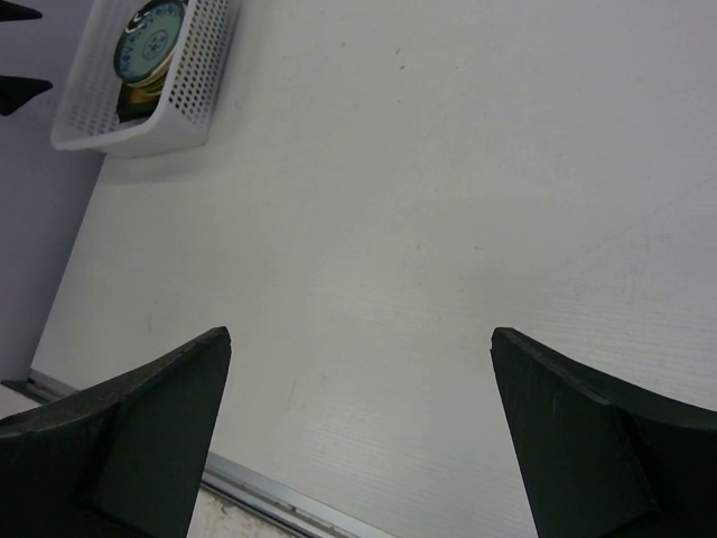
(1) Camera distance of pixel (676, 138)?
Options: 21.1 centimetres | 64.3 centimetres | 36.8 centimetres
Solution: 36.8 centimetres
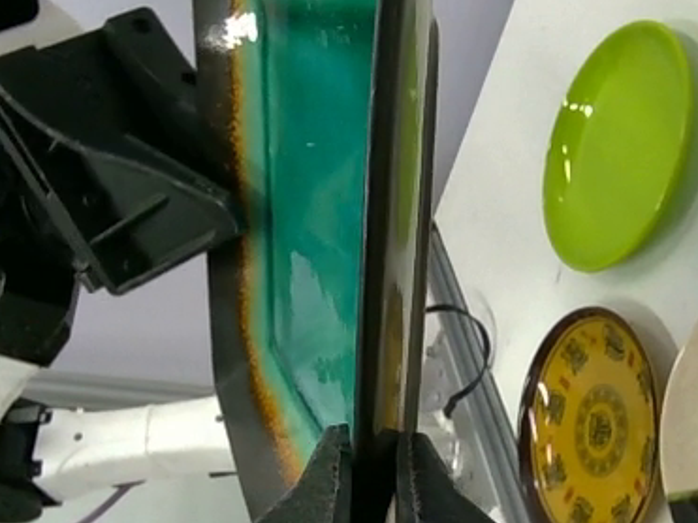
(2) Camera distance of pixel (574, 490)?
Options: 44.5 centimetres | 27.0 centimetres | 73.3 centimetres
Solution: 44.5 centimetres
